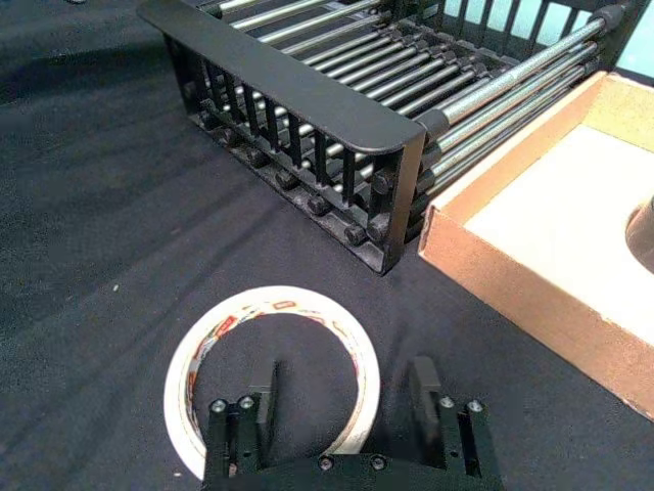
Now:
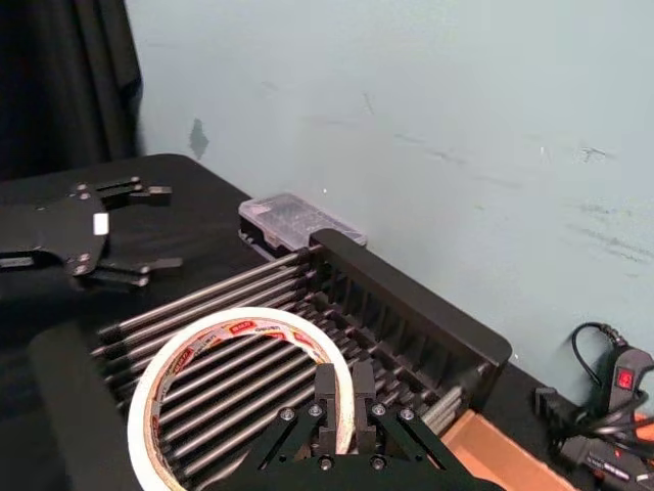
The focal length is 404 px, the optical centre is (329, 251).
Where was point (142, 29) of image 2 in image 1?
out of view
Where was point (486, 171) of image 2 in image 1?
out of view
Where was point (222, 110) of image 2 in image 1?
out of view
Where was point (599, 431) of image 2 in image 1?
out of view
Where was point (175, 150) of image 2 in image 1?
out of view
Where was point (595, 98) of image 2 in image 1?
out of view
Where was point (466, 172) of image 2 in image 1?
out of view
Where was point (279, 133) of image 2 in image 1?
out of view
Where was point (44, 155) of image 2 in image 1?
out of view
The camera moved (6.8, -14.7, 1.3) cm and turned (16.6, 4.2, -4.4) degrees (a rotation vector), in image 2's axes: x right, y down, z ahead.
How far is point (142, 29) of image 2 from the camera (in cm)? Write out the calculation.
Match in image 1: out of view, so can't triangulate
Depth ≈ 80.4 cm
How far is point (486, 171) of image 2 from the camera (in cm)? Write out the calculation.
Match in image 1: out of view, so can't triangulate
Depth ≈ 36.1 cm
